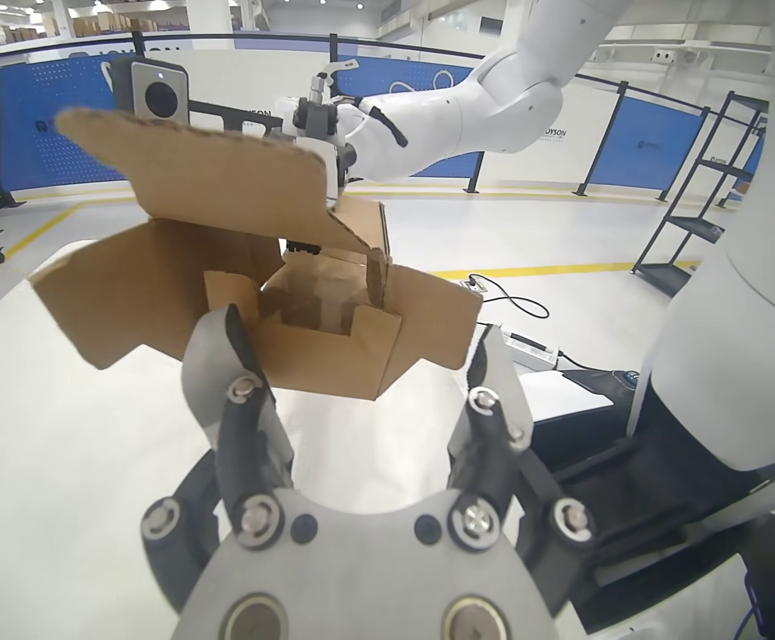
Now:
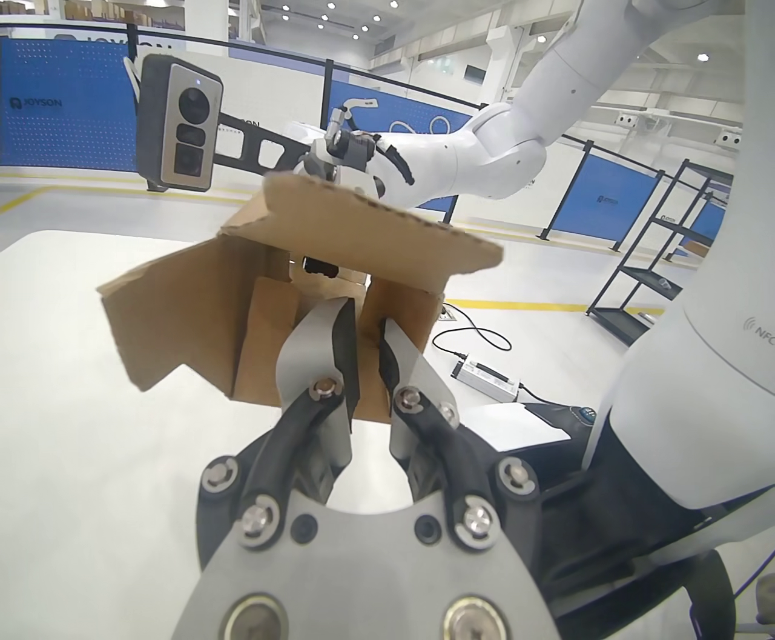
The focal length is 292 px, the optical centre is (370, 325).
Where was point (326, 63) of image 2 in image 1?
[329, 38]
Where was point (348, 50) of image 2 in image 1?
[354, 21]
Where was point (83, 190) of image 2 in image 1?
[116, 201]
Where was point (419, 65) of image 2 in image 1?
[430, 25]
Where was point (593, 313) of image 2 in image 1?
[639, 271]
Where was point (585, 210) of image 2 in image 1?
[625, 159]
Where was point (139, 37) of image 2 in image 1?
[146, 44]
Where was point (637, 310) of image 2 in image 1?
[688, 263]
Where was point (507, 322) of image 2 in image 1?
[543, 288]
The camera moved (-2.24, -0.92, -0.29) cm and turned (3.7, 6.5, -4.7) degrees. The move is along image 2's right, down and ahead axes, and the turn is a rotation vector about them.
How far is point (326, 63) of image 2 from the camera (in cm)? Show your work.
Match in image 1: (329, 38)
Lens distortion: too large to triangulate
Depth ~ 218.5 cm
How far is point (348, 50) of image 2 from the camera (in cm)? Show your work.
Match in image 1: (354, 21)
Lens distortion: too large to triangulate
Depth ~ 508.7 cm
